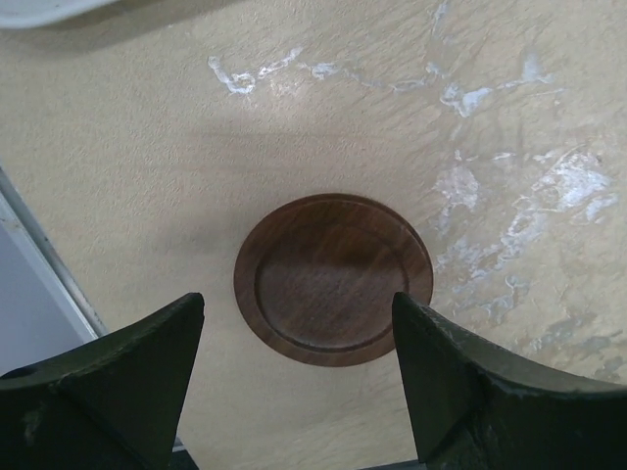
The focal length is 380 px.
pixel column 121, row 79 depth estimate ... 6 inches
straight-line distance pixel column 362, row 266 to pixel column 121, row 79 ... 5 inches
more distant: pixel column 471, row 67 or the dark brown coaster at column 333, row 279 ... the dark brown coaster at column 333, row 279
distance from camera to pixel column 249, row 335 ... 8 inches
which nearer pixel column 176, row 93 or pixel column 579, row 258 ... pixel column 176, row 93
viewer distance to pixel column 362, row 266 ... 7 inches
